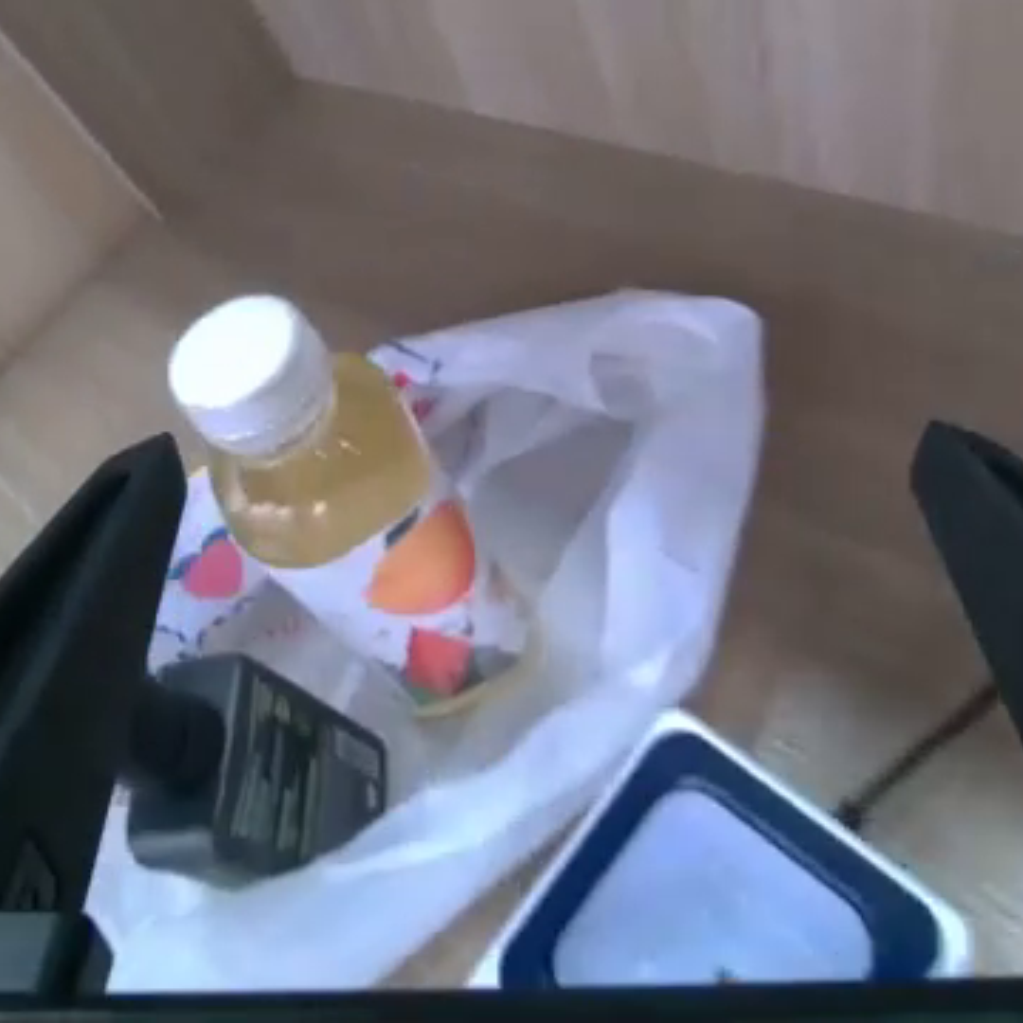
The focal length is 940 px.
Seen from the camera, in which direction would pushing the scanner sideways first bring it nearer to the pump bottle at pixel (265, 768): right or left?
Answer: left
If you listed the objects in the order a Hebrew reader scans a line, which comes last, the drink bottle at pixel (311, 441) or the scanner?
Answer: the drink bottle
